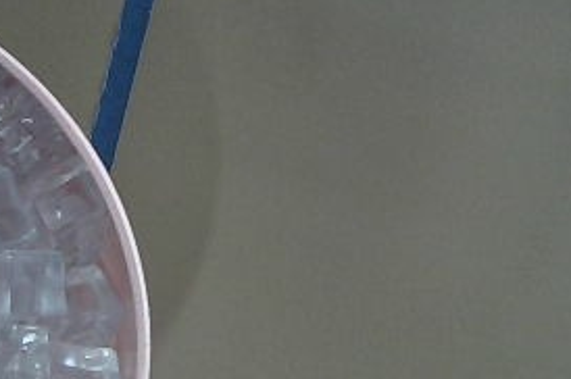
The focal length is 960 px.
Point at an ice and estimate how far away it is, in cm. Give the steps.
Position in the image: (11, 284)
Edges: (15, 250), (15, 317)
Size in pixels = 317 - 250 = 67 px
Real size ≈ 2.1 cm
Distance from the camera = focal length × real size / size in pixels = 960 × 2.1 / 67 = 30.1 cm
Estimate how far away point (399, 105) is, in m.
0.355
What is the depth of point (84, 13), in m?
0.347
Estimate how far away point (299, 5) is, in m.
0.350
